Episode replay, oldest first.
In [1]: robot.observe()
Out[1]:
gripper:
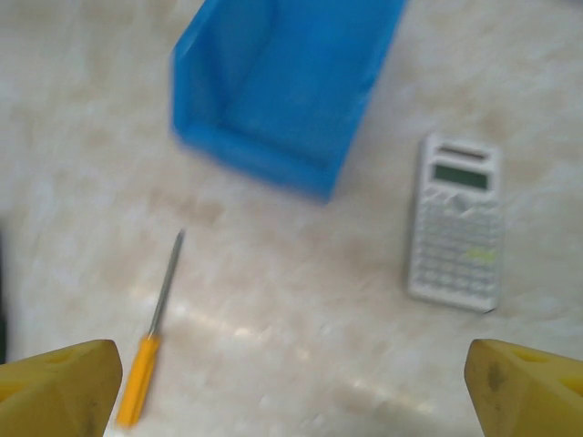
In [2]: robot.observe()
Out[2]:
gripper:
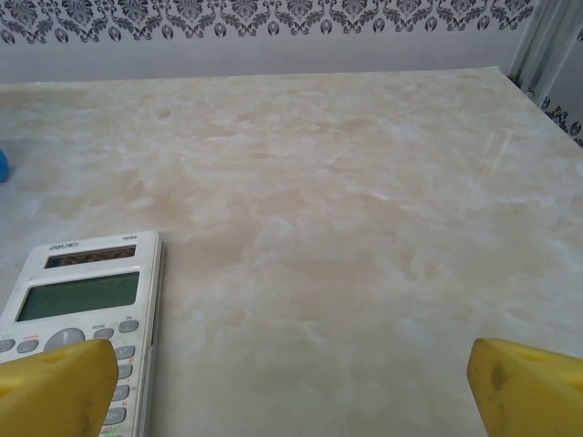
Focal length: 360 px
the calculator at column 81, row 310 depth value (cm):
18.4
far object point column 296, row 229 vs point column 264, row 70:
point column 264, row 70
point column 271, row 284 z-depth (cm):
21.0
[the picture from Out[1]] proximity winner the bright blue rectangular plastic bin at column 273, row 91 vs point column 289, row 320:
point column 289, row 320
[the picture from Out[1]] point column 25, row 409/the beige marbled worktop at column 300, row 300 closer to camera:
point column 25, row 409
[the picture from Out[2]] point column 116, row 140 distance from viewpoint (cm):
32.2
